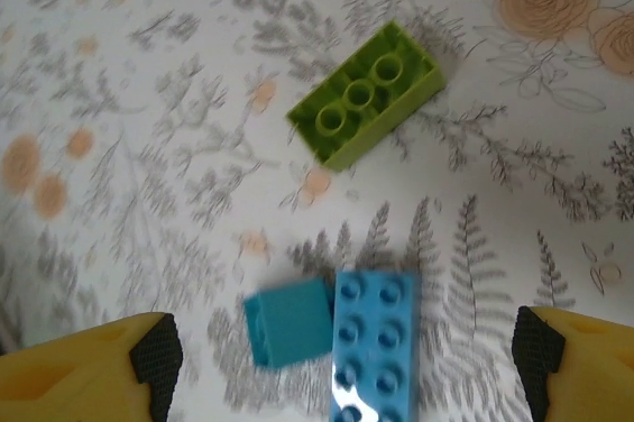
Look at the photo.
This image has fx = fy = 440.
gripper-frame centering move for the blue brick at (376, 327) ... Right: 1.3 cm, then down: 5.7 cm
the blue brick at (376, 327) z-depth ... 16.9 cm
